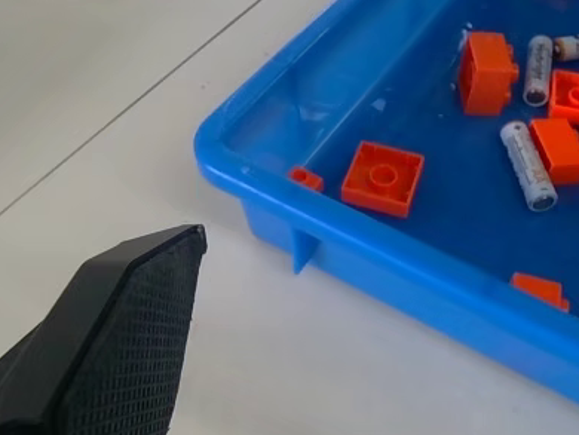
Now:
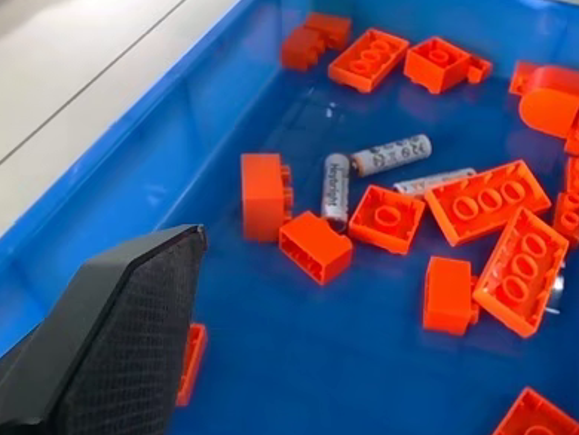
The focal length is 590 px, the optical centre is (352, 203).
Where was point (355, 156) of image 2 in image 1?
[559, 40]
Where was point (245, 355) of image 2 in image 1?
[452, 188]
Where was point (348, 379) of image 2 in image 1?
[541, 221]
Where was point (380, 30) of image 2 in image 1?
out of view
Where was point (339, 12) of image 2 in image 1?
out of view
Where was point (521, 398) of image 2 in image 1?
out of view
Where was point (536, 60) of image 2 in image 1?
out of view
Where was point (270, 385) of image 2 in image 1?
[474, 214]
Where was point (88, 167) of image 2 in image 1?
[344, 6]
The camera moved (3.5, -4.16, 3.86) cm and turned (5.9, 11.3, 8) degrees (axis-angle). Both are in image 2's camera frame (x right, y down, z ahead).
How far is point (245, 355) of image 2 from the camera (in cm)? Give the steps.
In image 1: (452, 188)
Lens distortion: small
Corrected for the turn = (452, 188) rotated by (-5.9, -11.3, -8) degrees = (336, 243)
Disparity in y = 243 − 355 = -112 px
Pixels from centre = 243 − 203 = 40 px
Depth = (focal length × move down − pixels from centre × move ahead) ÷ disparity = (590 × (-4.16) − 40 × 3.86) ÷ (-112) = (-2454.4 − 154.4) ÷ (-112) = -2608.8 ÷ (-112) = 23.3 cm
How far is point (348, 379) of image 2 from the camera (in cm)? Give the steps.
In image 1: (541, 221)
Lens distortion: small
Corrected for the turn = (541, 221) rotated by (-5.9, -11.3, -8) degrees = (425, 262)
Disparity in y = 262 − 379 = -117 px
Pixels from centre = 262 − 203 = 59 px
Depth = (focal length × move down − pixels from centre × move ahead) ÷ disparity = (590 × (-4.16) − 59 × 3.86) ÷ (-117) = (-2454.4 − 227.74) ÷ (-117) = -2682.14 ÷ (-117) = 22.9 cm
